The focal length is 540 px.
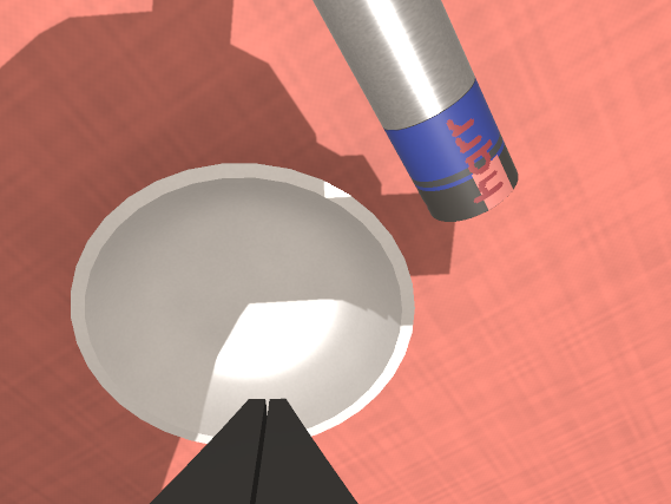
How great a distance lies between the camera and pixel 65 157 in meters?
0.12

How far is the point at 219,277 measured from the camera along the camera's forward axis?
0.444ft

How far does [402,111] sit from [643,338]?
0.364 ft

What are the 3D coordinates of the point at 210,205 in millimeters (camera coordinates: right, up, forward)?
(-29, 11, 124)

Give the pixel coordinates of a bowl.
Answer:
[241,300]

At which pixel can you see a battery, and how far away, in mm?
(407,64), 99 mm

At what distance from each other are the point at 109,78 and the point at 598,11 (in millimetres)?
107

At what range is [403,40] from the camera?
9.7 centimetres

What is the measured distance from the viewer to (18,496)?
16.9 centimetres

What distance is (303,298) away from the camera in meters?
0.14

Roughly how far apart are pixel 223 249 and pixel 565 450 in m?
0.13

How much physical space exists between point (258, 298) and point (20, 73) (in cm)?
7.3

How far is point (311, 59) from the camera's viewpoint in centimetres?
11.7

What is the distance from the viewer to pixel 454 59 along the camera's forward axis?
10.2 cm

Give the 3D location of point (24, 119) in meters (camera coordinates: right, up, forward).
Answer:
(-0.068, 0.029, 0.117)

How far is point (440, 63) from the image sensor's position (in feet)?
0.33
